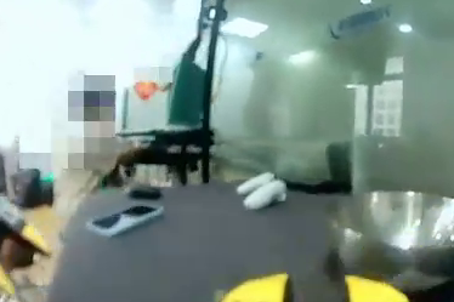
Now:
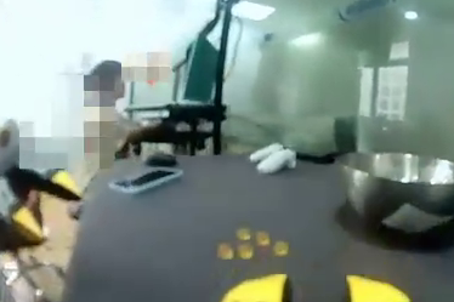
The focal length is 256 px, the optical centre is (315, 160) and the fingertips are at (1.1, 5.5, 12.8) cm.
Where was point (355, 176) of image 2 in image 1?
[346, 234]
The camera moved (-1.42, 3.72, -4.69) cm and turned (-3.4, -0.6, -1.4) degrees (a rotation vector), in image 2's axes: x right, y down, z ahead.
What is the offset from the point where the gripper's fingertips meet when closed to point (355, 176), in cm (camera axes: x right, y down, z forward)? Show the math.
Same point in image 1: (346, 234)
Lens distortion: small
Corrected for the turn = (346, 234) rotated by (3.4, 0.6, 1.4) degrees = (347, 219)
Parallax in y = 219 - 176 = 43 px
Pixels from centre = 219 - 160 = 59 px
Depth = (focal length × move down - pixels from centre × move ahead) / parallax = (256 × 3.72 - 59 × (-4.69)) / 43 = (952.32 - (-276.71)) / 43 = 1229.03 / 43 = 28.6 cm
Right of the camera = (x - centre x) × depth / focal length = (355 - 315) × 28.6 / 256 = 4.5 cm
Down from the camera = (y - centre y) × depth / focal length = (176 - 160) × 28.6 / 256 = 1.8 cm
From the fingertips = (right, down, depth) - fingertips = (4.5, 1.8, 28.6) - (1.1, 5.5, 12.8) = (3.4, -3.7, 15.8) cm
Is that point where the fingertips would close? no
